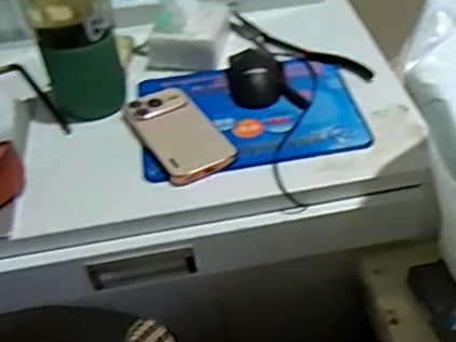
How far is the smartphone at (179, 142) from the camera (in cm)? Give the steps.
Edge pixels: (148, 95), (210, 175)
Actual size parallel to the image plane: about 11.4 cm
Size in pixels = sqrt((210 - 148)^2 + (175 - 95)^2) = 101 px
Focal length: about 610 px
Depth = focal length * actual size / size in pixels = 610 * 11.4 / 101 = 68.9 cm
